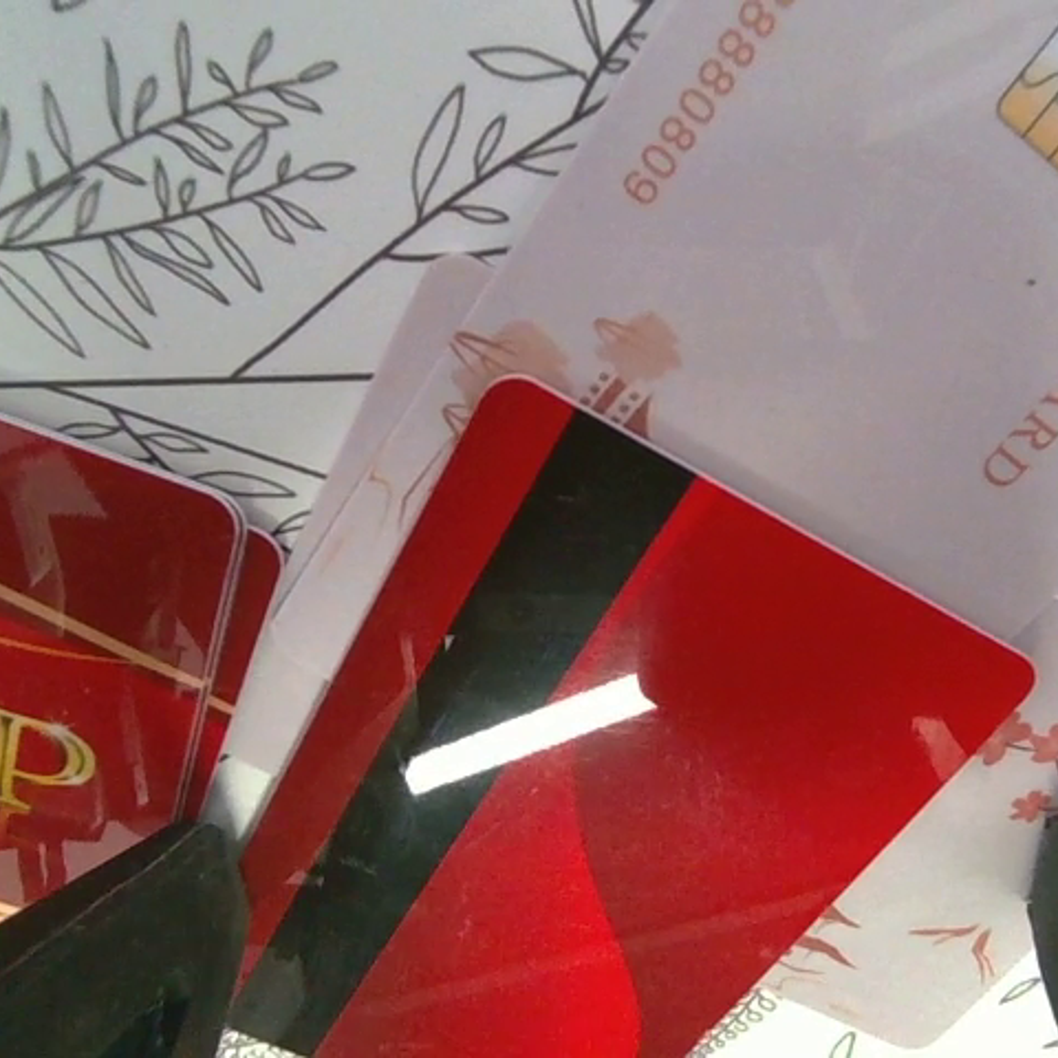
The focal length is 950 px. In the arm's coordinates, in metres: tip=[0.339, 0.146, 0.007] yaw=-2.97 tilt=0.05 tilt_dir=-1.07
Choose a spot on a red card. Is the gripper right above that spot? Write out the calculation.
Red card: pixel (613, 770)
Going straight down, the gripper lands at: (647, 870)
Gap right in the image ~ -0.003 m
Gap up in the image ~ 0.013 m
Image right, in the arm's axes = (cos(yaw), sin(yaw)) = (cos(-2.97), sin(-2.97)) = (-0.985, -0.171)
Image up, in the arm's axes = (-sin(yaw), cos(yaw)) = (0.171, -0.985)
Move = gap right * image right + gap up * image up = -0.003 * (-0.985, -0.171) + 0.013 * (0.171, -0.985) = (0.005, -0.012) m
Goal = tip + move = (0.339, 0.146) + (0.005, -0.012) = (0.344, 0.134) m
Length of the move = sqrt(0.005**2 + (-0.012)**2) = 0.013 m
Lined up (within 0.02 m)? 0.013 < 0.02, so yes
